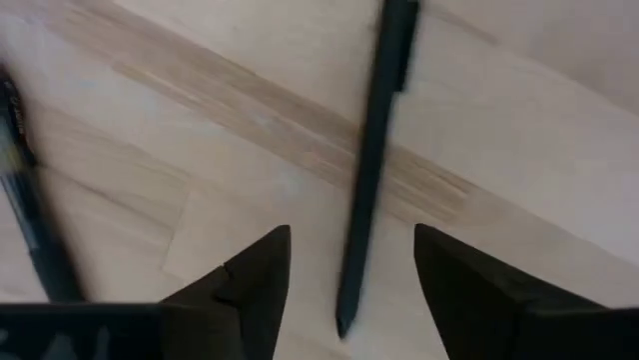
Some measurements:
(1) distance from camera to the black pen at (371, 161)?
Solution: 11.6 cm
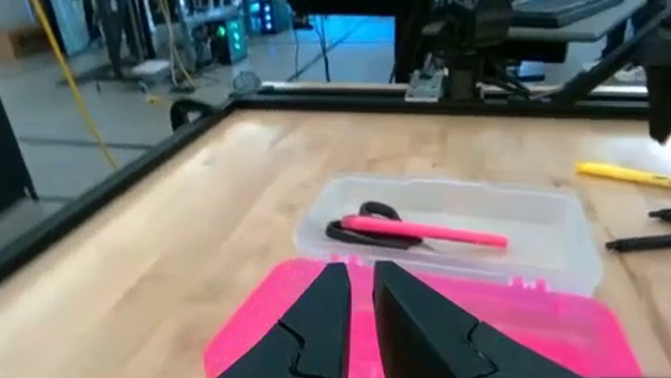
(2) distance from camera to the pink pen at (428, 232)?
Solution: 39.6 cm
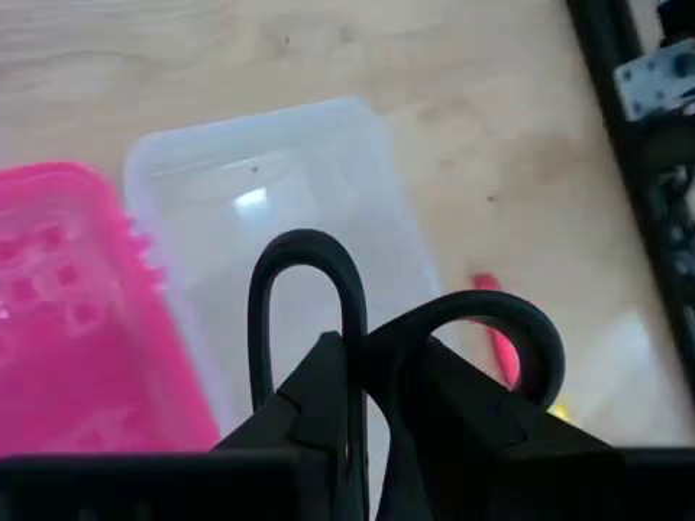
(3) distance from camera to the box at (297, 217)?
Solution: 25.0 cm
